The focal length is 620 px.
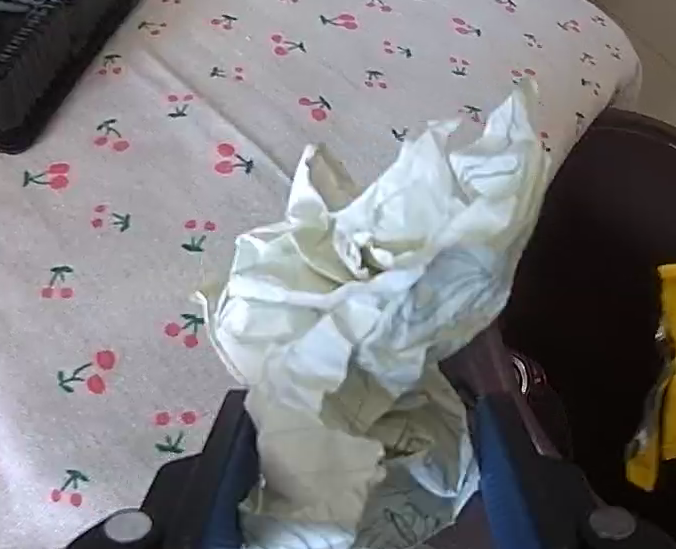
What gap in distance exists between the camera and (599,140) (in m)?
0.34

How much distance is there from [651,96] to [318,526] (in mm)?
925

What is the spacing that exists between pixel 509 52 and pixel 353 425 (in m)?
0.24

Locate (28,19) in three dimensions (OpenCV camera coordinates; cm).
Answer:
(-11.3, -9.1, 18.9)

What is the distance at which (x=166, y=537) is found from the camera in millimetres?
76

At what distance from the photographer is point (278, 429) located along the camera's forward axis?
105mm

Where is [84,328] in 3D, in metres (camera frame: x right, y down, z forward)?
(-0.075, 0.016, 0.171)

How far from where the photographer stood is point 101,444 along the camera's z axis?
0.509 feet

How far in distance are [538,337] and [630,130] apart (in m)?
0.24

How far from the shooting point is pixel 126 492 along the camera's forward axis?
0.15 meters

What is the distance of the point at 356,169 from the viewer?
0.22 m

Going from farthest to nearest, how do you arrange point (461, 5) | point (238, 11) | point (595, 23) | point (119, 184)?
point (595, 23) > point (461, 5) > point (238, 11) > point (119, 184)

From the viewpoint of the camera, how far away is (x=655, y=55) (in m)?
0.89

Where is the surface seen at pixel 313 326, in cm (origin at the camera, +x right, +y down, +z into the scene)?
(-0.4, 0.9, 10.7)

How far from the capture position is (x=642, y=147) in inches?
13.38

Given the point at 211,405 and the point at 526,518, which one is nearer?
the point at 526,518

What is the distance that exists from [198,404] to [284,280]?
6.7 cm

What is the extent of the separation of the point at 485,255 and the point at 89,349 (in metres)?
0.12

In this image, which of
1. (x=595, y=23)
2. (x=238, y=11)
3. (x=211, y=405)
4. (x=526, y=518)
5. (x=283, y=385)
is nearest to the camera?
(x=526, y=518)

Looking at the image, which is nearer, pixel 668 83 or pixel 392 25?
pixel 392 25

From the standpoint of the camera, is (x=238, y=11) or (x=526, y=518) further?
(x=238, y=11)

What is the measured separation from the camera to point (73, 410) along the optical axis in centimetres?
15.9

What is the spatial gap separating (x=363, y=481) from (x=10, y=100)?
175 mm
